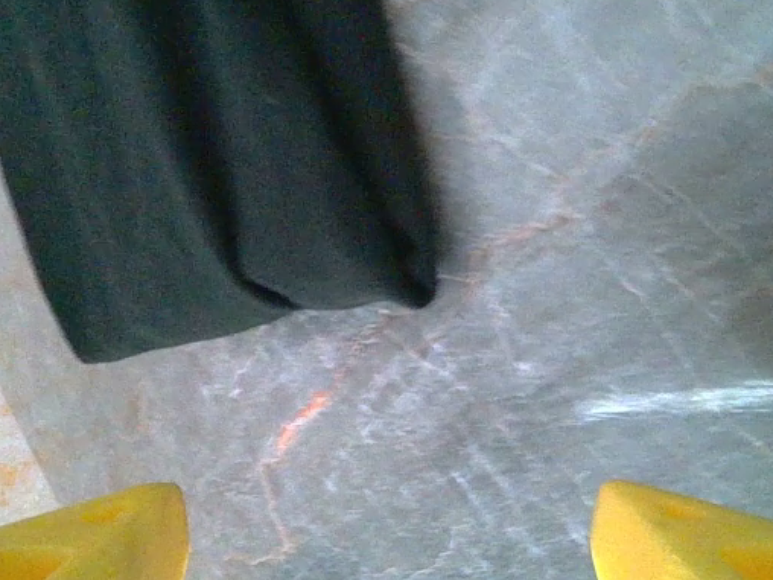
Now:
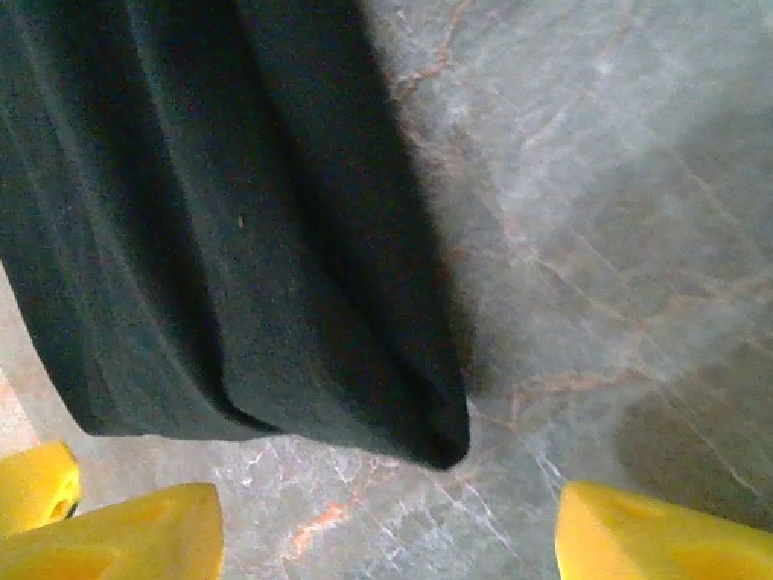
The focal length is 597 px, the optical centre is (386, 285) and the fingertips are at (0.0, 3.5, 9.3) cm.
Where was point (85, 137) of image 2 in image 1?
[134, 50]
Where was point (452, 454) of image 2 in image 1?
[422, 295]
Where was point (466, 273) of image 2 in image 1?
[440, 155]
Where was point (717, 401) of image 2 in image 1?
[615, 228]
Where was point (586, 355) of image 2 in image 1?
[526, 208]
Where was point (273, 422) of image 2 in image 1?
[283, 291]
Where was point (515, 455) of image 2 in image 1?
[472, 307]
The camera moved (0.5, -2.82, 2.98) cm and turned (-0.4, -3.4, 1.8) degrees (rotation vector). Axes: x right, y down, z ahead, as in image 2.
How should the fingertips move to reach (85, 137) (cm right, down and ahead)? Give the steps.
Match in image 1: (134, 50)
Lens distortion: small
Corrected for the turn = (134, 50) rotated by (0.4, 3.4, -1.8) degrees = (167, 58)
Parallax in x = 167 − 85 = 82 px
Pixels from centre = 167 − 386 = -219 px
Depth = (focal length × move right − pixels from centre × move ahead) ÷ parallax = (597 × 0.5 − (-219) × 2.98) ÷ 82 = (298.5 − (-652.62)) ÷ 82 = 951.12 ÷ 82 = 11.6 cm
Right of the camera = (x − centre x) × depth ÷ focal length = (85 − 386) × 11.6 ÷ 597 = -5.8 cm
Down from the camera = (y − centre y) × depth ÷ focal length = (137 − 285) × 11.6 ÷ 597 = -2.9 cm
Offset = (right, down, depth) − fingertips = (-5.8, -2.9, 11.6) − (0.0, 3.5, 9.3) = (-5.8, -6.4, 2.3) cm
Between the fingers? no
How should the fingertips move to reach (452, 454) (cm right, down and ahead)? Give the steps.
Match in image 1: (422, 295)
Lens distortion: small
Corrected for the turn = (422, 295) rotated by (0.4, 3.4, -1.8) degrees = (458, 289)
Parallax in y = 289 − 454 = -165 px
Pixels from centre = 289 − 285 = 4 px
Depth = (focal length × move down − pixels from centre × move ahead) ÷ parallax = (597 × (-2.82) − 4 × 2.98) ÷ (-165) = (-1683.54 − 11.92) ÷ (-165) = -1695.46 ÷ (-165) = 10.3 cm
Right of the camera = (x − centre x) × depth ÷ focal length = (452 − 386) × 10.3 ÷ 597 = 1.1 cm
Down from the camera = (y − centre y) × depth ÷ focal length = (454 − 285) × 10.3 ÷ 597 = 2.9 cm
Offset = (right, down, depth) − fingertips = (1.1, 2.9, 10.3) − (0.0, 3.5, 9.3) = (1.1, -0.6, 1.0) cm
Between the fingers? maybe
